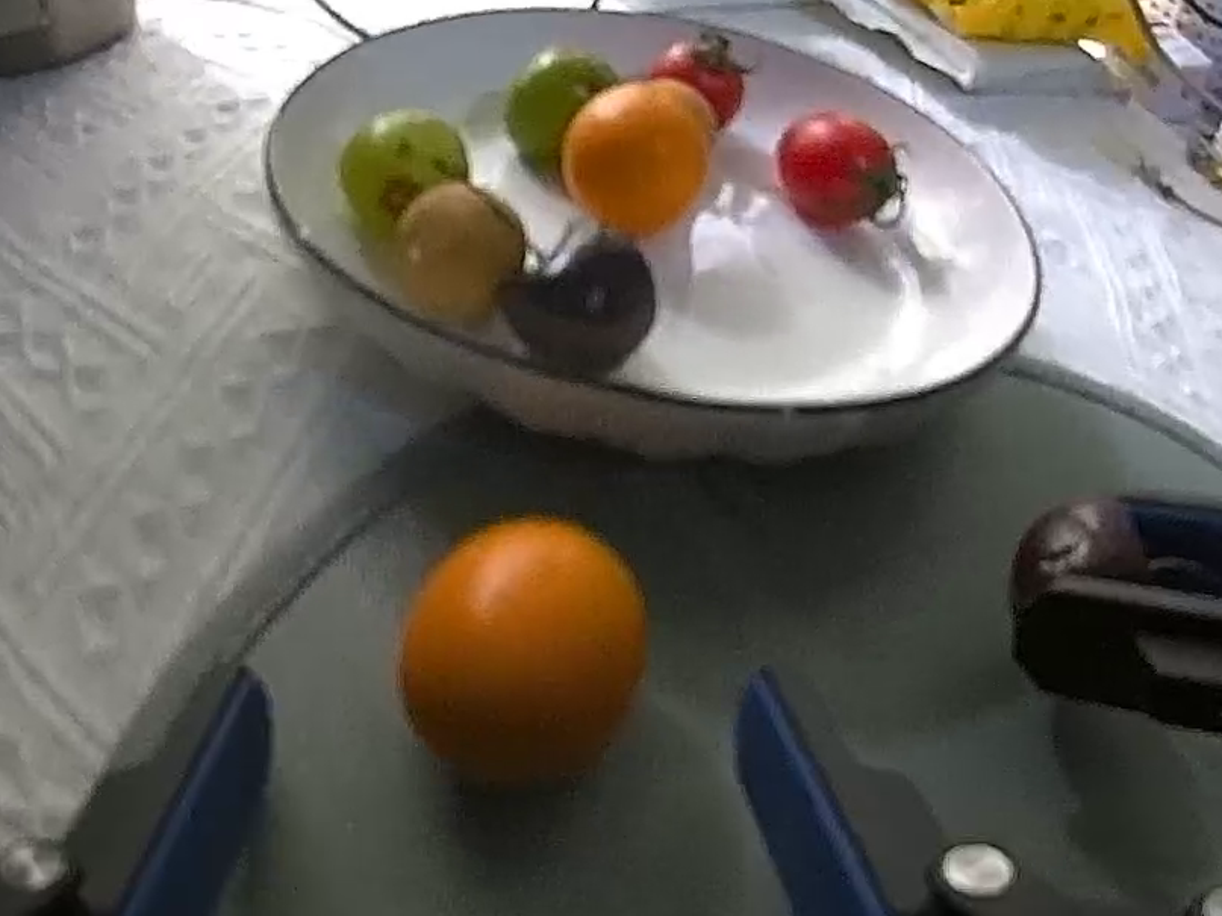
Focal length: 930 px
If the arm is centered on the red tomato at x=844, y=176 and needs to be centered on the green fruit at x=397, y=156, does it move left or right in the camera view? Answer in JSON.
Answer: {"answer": "left"}
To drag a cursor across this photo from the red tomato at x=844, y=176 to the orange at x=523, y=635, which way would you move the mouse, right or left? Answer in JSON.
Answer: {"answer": "left"}
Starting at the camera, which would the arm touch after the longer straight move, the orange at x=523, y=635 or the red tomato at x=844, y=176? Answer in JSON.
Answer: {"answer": "the red tomato"}
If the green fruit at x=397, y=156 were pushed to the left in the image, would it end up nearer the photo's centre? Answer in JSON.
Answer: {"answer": "no"}
